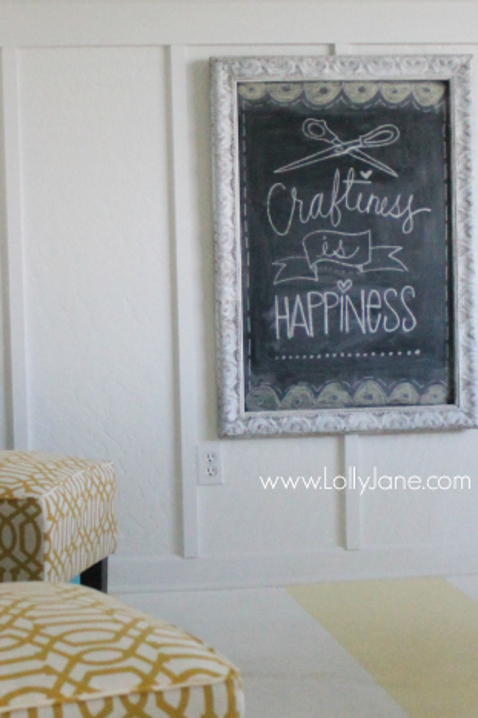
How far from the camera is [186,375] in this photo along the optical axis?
3.21 metres

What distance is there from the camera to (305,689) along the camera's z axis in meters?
2.35

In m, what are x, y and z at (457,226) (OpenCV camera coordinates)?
(0.64, -0.39, 3.30)

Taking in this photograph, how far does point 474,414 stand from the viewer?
3.34 m

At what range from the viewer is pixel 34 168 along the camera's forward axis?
3.14m

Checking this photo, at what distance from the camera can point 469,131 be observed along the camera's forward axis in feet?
10.8

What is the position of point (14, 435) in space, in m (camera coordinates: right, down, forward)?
(-0.63, 0.22, 3.15)

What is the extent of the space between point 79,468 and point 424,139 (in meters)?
1.46

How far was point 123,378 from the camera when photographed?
3.21 m

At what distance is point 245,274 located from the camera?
3.22 meters

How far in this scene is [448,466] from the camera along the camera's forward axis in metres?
3.37

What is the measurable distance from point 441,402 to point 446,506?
31 centimetres

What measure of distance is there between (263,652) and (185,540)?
2.20 feet

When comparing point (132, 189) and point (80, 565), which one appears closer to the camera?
point (80, 565)

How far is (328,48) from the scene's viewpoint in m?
3.22

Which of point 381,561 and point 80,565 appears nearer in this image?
point 80,565

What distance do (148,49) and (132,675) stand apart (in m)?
2.37

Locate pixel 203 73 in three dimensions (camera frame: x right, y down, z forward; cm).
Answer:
(-10, -82, 319)

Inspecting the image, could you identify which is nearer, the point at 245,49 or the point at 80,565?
the point at 80,565

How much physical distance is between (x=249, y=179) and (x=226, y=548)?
1.07 meters

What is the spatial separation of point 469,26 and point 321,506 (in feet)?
4.81
